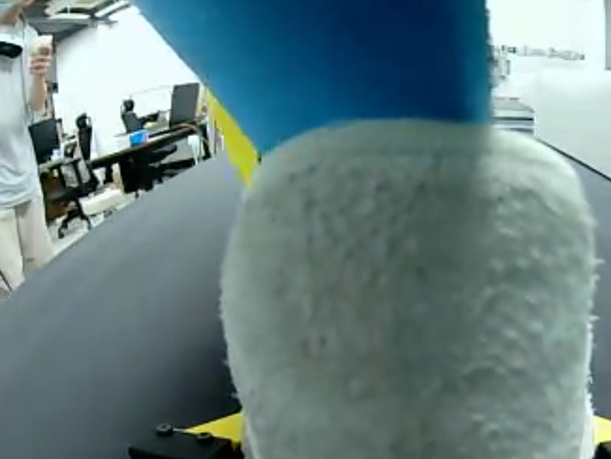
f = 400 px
Q: Does the gap between the lens and the spot at pixel (113, 194) exceed 150 centimetres?
A: Yes
Q: Pick the farther one: the spot at pixel (228, 424) or the spot at pixel (358, 187).
A: The spot at pixel (228, 424)
Q: Farther one, the spot at pixel (578, 157) or the spot at pixel (595, 341)?
A: The spot at pixel (578, 157)
Q: Which is the more distant of the spot at pixel (123, 395) and the spot at pixel (504, 305)?
A: The spot at pixel (123, 395)
